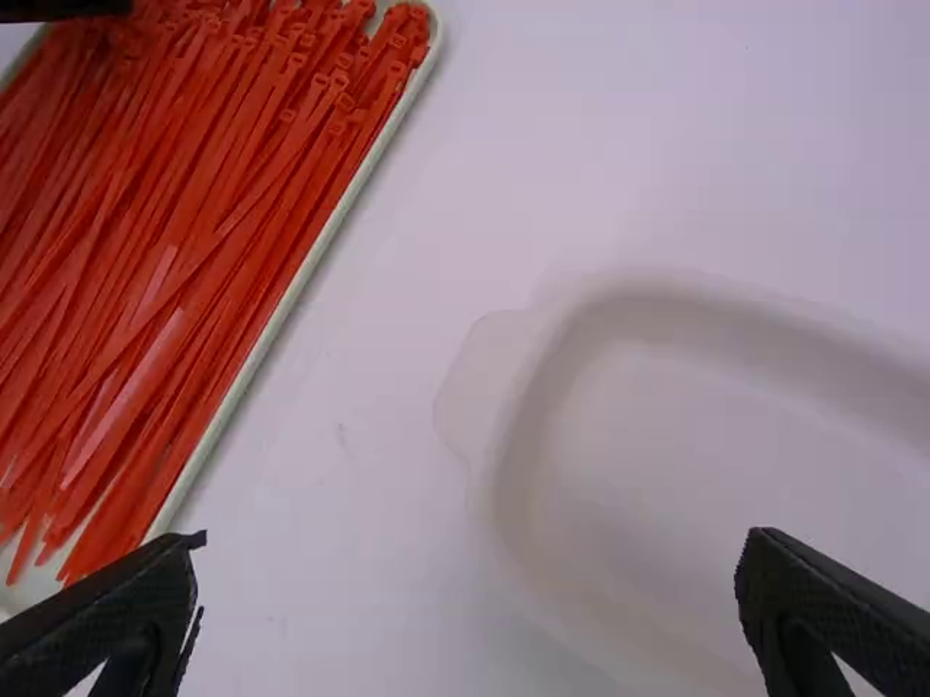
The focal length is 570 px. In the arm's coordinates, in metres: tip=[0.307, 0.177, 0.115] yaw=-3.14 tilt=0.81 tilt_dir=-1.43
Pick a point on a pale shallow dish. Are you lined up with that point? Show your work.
Pale shallow dish: pixel (634, 421)
Spot straight below the gripper: (519, 562)
Gap right in the image ≈ 0.048 m
Gap up in the image ≈ 0.057 m
Image right, in the arm's axes = (cos(yaw), sin(yaw)) = (cos(-3.14), sin(-3.14)) = (-1.000, -0.002)
Image up, in the arm's axes = (-sin(yaw), cos(yaw)) = (0.002, -1.000)
Move = gap right × image right + gap up × image up = 0.048 × (-1.000, -0.002) + 0.057 × (0.002, -1.000) = (-0.048, -0.057) m
Target = tip + move = (0.307, 0.177) + (-0.048, -0.057) = (0.259, 0.120) m
Distance to move = √((-0.048)² + (-0.057)²) = 0.075 m
Lined up (within 0.02 m)? 0.075 ≥ 0.02, so no
